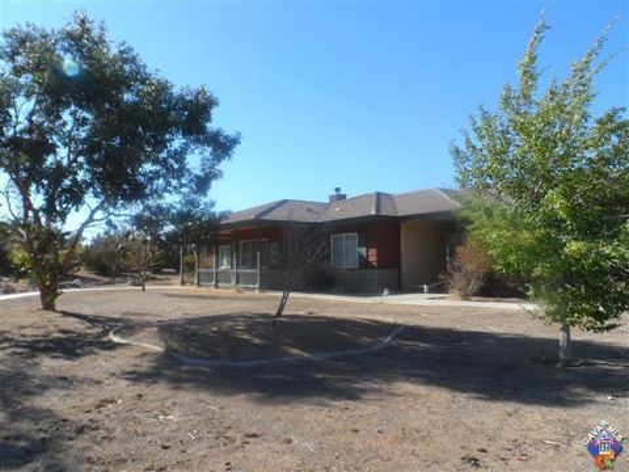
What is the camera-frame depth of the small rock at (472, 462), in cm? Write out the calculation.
Edge pixels: (461, 457), (480, 466)
Real span across the view ≈ 17.2 cm
Span in pixels = √((480 - 461)² + (466 - 457)²) = 21 px
Focal length ≈ 600 px
Depth = focal length · real span / span in pixels = 600 · 17.2 / 21 = 491.4 cm
